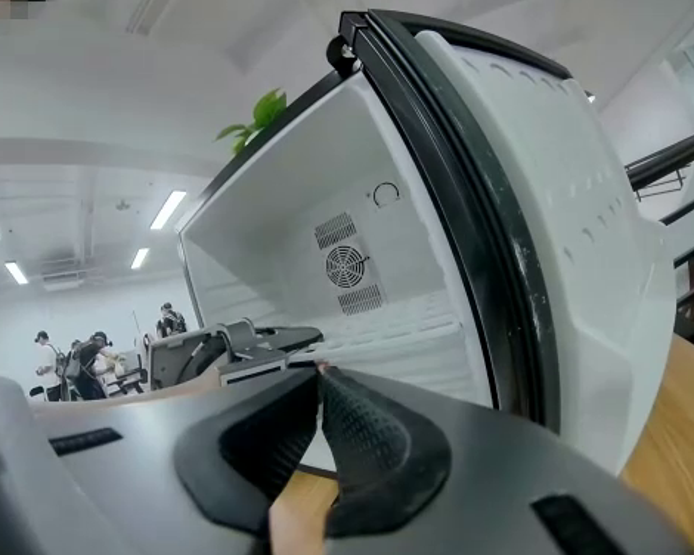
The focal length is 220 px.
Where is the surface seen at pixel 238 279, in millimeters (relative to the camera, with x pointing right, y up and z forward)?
(-211, -7, 402)

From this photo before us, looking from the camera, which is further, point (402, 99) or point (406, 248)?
point (406, 248)

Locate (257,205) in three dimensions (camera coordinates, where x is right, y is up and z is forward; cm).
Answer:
(-14.2, 11.4, 32.3)

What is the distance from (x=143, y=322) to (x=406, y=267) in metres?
5.124

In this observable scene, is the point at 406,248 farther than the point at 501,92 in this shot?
Yes

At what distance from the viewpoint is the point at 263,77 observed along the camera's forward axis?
1.837 m

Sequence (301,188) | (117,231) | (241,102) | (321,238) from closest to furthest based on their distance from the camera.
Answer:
1. (301,188)
2. (321,238)
3. (241,102)
4. (117,231)

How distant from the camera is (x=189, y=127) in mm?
1135

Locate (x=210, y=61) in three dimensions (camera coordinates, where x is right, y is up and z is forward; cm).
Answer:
(-127.3, 207.3, 131.0)

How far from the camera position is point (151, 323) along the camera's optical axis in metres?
3.458

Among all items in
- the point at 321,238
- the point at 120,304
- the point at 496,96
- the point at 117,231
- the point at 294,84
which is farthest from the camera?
the point at 120,304

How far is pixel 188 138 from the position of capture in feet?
3.679

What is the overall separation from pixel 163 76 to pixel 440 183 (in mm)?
2166

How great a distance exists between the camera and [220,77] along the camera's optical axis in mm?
1416

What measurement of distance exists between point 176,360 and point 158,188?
3537 mm

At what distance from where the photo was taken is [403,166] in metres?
0.164

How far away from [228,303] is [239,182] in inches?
8.87

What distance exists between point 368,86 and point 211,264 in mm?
369

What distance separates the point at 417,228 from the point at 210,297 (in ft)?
1.219

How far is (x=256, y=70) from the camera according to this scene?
1.709m

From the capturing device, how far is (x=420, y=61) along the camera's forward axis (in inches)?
4.06

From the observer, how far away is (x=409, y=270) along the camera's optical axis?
0.371 meters
